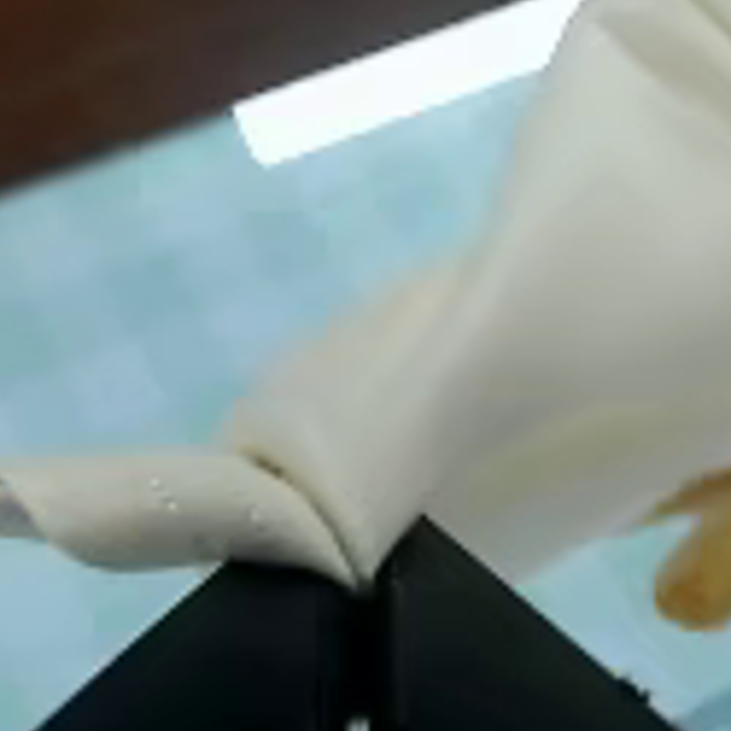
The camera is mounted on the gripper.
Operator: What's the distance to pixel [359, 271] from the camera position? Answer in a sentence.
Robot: Along the camera's viewing axis, pixel [359, 271] is 71.9 centimeters out.
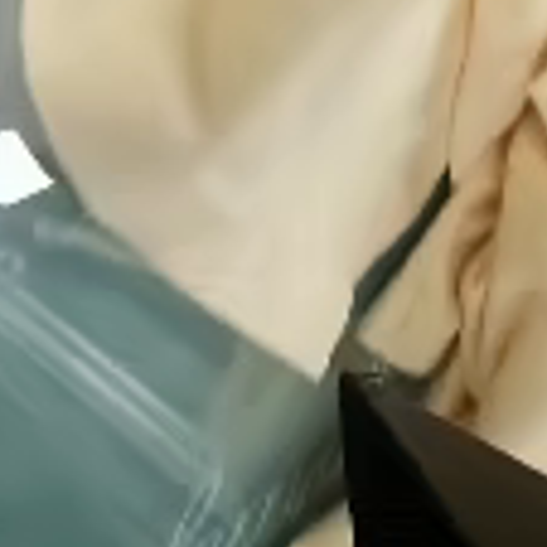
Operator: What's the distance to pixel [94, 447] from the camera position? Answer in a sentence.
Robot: Along the camera's viewing axis, pixel [94, 447] is 23.8 centimeters out.
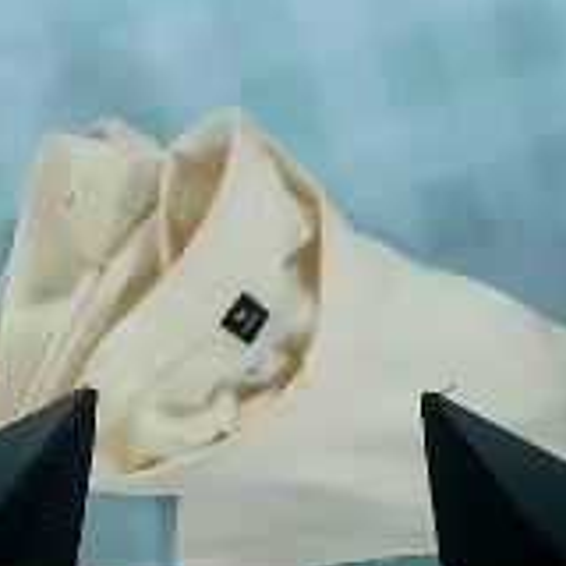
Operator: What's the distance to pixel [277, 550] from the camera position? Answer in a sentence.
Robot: Along the camera's viewing axis, pixel [277, 550] is 41.7 centimeters out.
